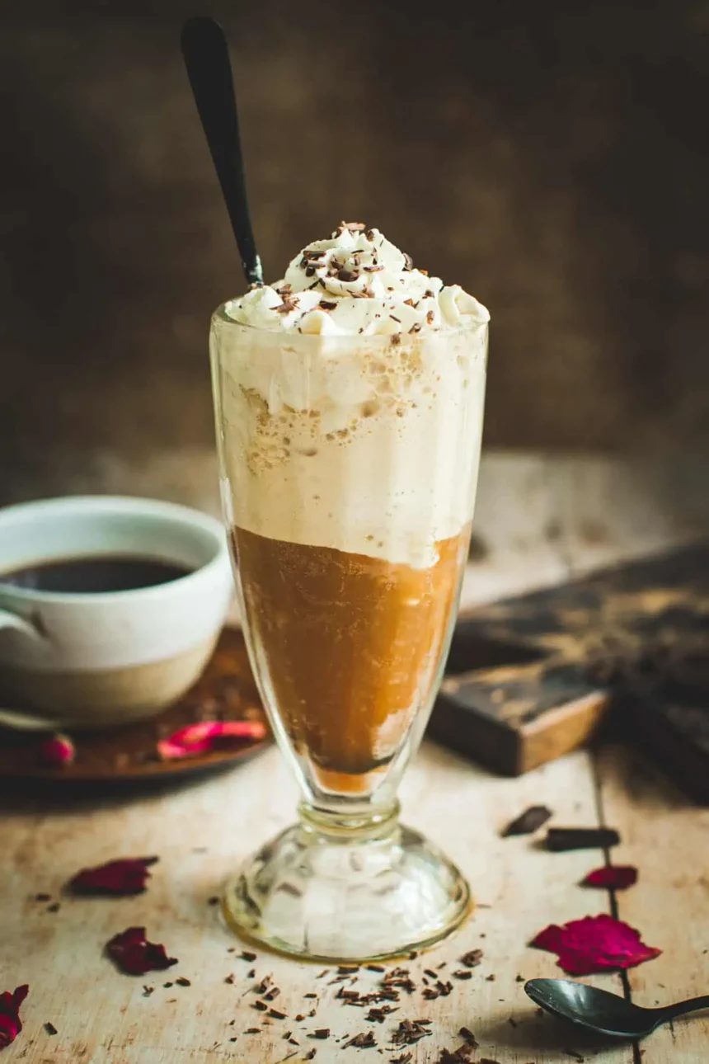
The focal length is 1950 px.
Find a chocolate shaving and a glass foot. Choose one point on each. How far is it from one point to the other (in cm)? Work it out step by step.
Chocolate shaving: pixel (580, 839), depth ≈ 63.9 cm
Glass foot: pixel (346, 891), depth ≈ 59.8 cm
Difference in the image plane ≈ 7.7 cm
Depth difference = 63.9 - 59.8 = 4.1 cm
Total distance = √(difference in the image plane² + depth difference²) = √(7.7² + 4.1²) = 8.7 cm
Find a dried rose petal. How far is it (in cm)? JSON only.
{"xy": [594, 945], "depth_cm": 57.1}
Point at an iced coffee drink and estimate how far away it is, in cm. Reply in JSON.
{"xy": [348, 499], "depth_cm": 54.6}
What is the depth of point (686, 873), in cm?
62.1
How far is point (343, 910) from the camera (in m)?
0.59
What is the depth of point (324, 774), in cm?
59.6
